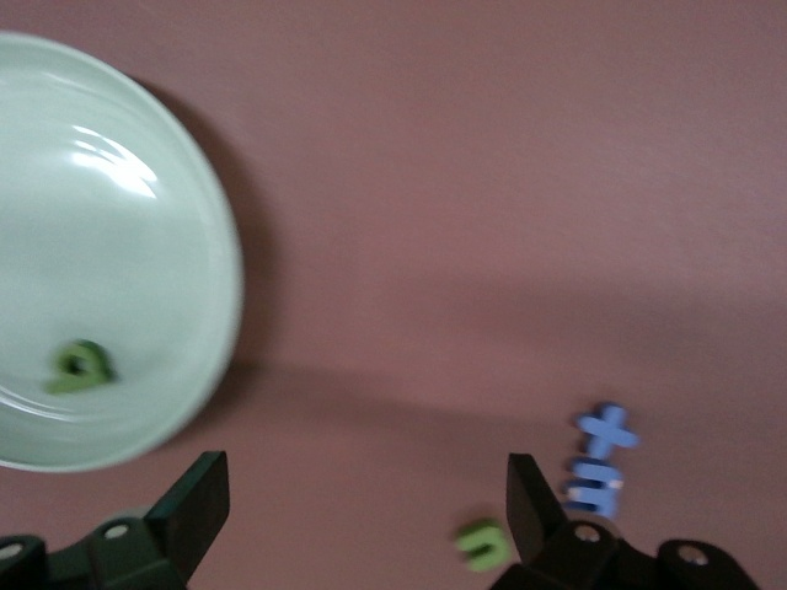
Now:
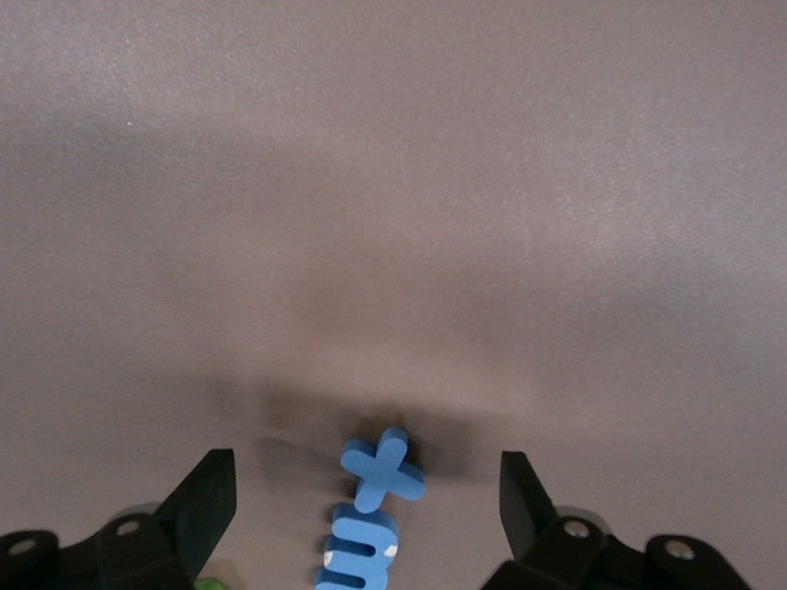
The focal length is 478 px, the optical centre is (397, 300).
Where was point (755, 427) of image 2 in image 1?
out of view
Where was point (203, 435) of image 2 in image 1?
[487, 419]
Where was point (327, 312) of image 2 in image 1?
[565, 333]
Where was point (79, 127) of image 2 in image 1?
[417, 239]
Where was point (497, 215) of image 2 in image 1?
[667, 263]
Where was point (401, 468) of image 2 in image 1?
[619, 427]
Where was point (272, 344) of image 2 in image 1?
[531, 356]
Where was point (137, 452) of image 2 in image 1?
[445, 435]
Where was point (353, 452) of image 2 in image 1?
[589, 419]
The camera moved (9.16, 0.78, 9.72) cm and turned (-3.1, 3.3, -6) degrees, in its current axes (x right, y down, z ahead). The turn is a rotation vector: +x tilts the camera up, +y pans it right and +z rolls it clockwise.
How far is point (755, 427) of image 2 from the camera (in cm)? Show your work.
Match in image 1: out of view, so can't triangulate
Estimated depth ≈ 16.0 cm
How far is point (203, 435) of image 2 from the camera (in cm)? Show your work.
Match in image 1: (487, 419)
Lens distortion: small
Corrected for the turn = (487, 419) rotated by (3.1, -3.3, 6) degrees = (447, 398)
Parallax in x = 447 − 203 = 244 px
Pixels from centre = 447 − 397 = 50 px
Depth = (focal length × move right − pixels from centre × move ahead) / parallax = (478 × 9.16 − 50 × 9.72) / 244 = (4378.48 − 486) / 244 = 3892.48 / 244 = 16.0 cm
